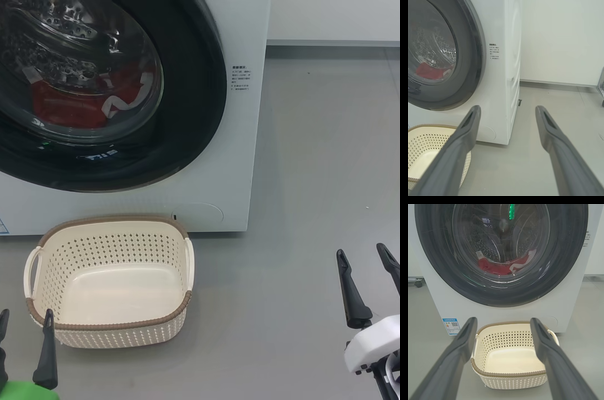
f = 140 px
<question>Which object has the greater depth, point (447,9) or point (530,93)?</question>
<answer>point (530,93)</answer>
<question>distance camera point (581,137)
Answer in m. A rough figure will do.</question>
<answer>around 0.70 meters</answer>
<question>How far is point (437,144) from me, looking through this camera in m? A rough figure will do.</question>
<answer>around 0.61 meters</answer>
<question>How do point (513,4) and point (507,151) compare, which is closer to the camera?</question>
<answer>point (513,4)</answer>
<question>Estimate the camera's range to point (450,89). Answer in m. A rough figure will do.</question>
<answer>around 0.48 meters</answer>
